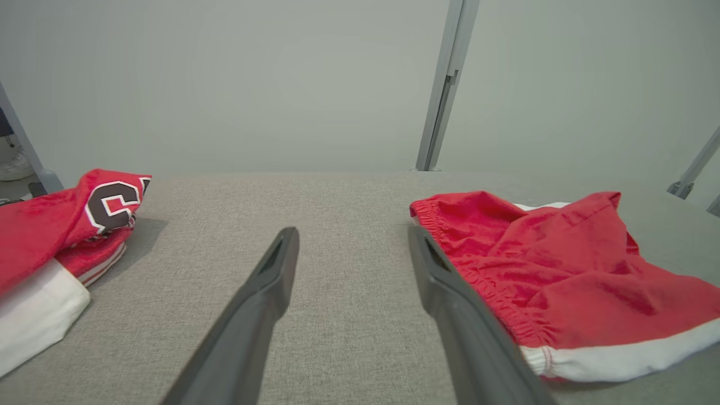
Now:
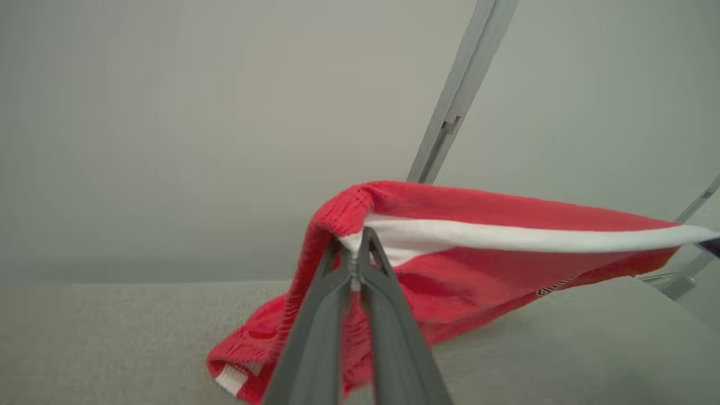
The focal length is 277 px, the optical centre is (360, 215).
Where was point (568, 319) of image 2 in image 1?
[552, 183]
